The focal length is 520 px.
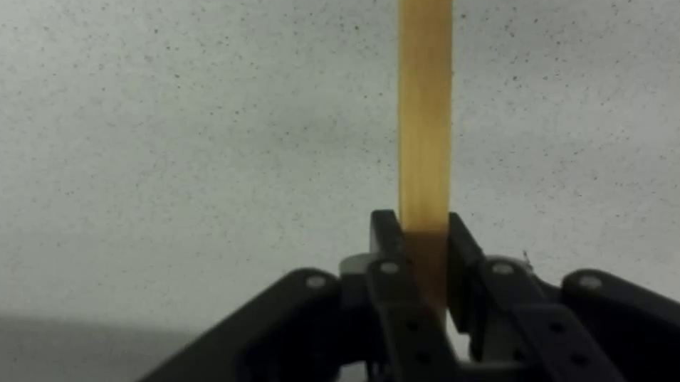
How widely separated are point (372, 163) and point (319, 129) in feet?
0.144

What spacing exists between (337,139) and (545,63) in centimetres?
12.6

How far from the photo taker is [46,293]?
0.427 metres

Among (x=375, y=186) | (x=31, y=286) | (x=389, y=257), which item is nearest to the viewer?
(x=389, y=257)

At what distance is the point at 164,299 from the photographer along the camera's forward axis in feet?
1.430

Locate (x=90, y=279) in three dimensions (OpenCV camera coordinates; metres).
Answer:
(-0.202, 0.072, 0.416)

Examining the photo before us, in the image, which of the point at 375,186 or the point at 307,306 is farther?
the point at 375,186

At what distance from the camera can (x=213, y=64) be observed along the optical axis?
0.945 ft

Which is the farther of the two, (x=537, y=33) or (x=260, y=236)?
(x=260, y=236)

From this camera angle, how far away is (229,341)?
100mm

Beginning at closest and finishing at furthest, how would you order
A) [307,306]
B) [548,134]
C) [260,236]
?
[307,306]
[548,134]
[260,236]

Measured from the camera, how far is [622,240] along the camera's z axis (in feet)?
1.309

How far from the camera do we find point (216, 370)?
0.093 m

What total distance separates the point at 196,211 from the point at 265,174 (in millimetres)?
62

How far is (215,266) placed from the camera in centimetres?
40.9

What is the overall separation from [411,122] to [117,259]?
1.098 ft

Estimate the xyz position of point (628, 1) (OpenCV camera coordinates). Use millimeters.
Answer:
(147, -97, 272)

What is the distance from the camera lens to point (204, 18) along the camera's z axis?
0.270 metres

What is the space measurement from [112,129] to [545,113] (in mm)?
263

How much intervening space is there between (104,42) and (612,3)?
26.8 centimetres

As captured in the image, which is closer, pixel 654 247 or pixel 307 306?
pixel 307 306

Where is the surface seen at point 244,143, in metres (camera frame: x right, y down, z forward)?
(-0.060, -0.030, 0.326)

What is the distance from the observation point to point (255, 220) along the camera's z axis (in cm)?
37.5
